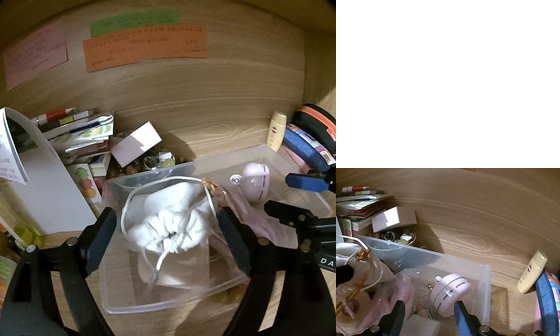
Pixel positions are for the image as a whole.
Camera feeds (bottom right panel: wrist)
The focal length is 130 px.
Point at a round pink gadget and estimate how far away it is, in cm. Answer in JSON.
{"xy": [451, 294], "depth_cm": 15.2}
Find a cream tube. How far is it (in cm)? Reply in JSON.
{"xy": [532, 271], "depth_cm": 20.2}
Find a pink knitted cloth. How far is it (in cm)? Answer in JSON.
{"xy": [403, 290], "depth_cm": 16.1}
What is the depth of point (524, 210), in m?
0.18
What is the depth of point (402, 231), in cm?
26.9
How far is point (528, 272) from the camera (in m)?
0.22
